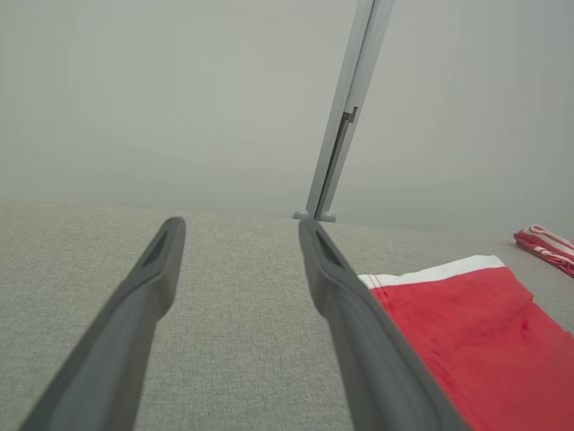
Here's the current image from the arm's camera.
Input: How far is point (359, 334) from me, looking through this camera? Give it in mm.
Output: Approx. 70 millimetres.
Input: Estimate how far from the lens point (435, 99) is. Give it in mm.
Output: Approx. 693 millimetres.
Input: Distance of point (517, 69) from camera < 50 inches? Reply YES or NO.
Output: YES.
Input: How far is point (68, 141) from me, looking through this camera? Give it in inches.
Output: Approx. 23.5 inches.
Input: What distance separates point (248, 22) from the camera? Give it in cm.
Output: Approx. 55.0 centimetres.
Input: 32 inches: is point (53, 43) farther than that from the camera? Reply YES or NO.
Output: NO.
